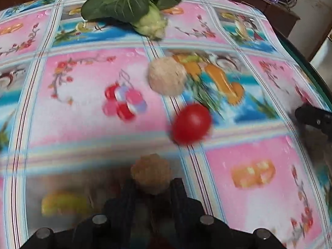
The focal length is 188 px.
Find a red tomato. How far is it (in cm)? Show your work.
Location: (192, 124)
Edges: (179, 110), (202, 140)
Size in the image = √((202 - 179)² + (140 - 110)²) = 38 px
True size ≈ 2.8 cm
Depth = focal length × true size / size in the image = 188 × 2.8 / 38 = 13.9 cm
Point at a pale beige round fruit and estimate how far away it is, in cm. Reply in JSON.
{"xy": [166, 76], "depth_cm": 15.5}
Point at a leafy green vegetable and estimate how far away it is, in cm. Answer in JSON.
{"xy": [133, 4], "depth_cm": 19.3}
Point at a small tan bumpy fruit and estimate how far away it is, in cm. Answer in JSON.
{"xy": [151, 174], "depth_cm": 11.5}
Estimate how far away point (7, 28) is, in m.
0.217
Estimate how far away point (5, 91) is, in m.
0.156
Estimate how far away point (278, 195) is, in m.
0.136
